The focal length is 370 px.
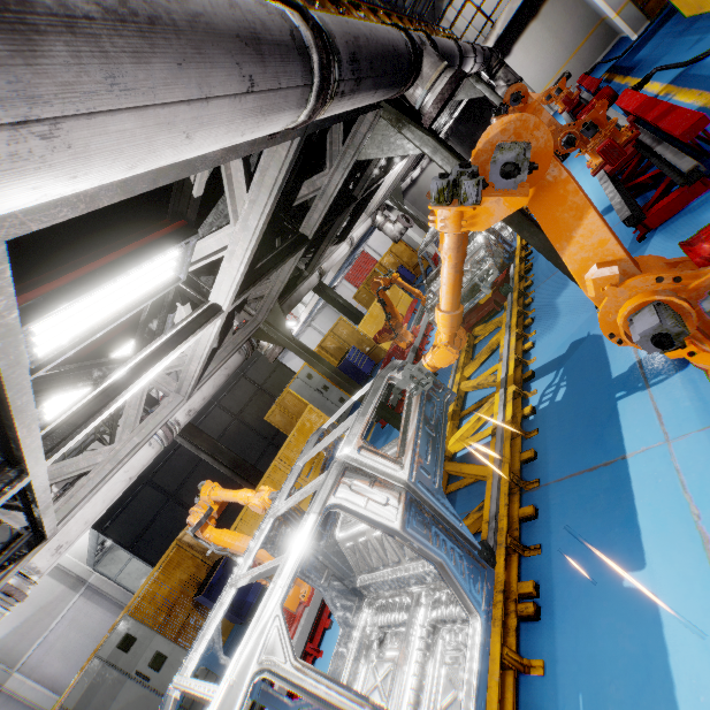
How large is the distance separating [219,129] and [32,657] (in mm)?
24234

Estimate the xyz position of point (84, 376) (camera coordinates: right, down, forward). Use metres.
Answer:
(-2.05, 0.16, 2.79)

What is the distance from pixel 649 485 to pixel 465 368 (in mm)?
3703

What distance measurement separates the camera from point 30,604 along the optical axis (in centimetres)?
1677

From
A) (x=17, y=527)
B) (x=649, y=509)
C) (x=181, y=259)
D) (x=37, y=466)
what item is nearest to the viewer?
(x=37, y=466)

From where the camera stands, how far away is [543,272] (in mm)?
6507

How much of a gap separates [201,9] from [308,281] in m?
6.99

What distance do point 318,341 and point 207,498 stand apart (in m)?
30.5

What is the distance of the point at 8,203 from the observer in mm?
833

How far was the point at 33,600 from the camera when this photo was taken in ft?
55.4

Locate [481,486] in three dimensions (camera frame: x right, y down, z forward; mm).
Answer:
(1436, 1487, 4185)

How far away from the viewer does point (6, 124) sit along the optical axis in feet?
2.37

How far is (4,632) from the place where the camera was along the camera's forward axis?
15950 millimetres

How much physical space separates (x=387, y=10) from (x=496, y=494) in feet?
32.2

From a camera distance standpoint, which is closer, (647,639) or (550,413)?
(647,639)

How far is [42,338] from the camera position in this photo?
231 cm

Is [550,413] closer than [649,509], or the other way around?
[649,509]

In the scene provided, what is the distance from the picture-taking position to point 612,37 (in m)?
15.0

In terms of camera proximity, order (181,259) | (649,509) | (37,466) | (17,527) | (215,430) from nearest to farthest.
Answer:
(37,466) < (649,509) < (181,259) < (17,527) < (215,430)

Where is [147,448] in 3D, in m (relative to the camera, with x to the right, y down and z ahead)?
(-2.64, 1.18, 4.70)

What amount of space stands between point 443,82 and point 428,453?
347 cm

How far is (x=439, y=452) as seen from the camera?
298cm
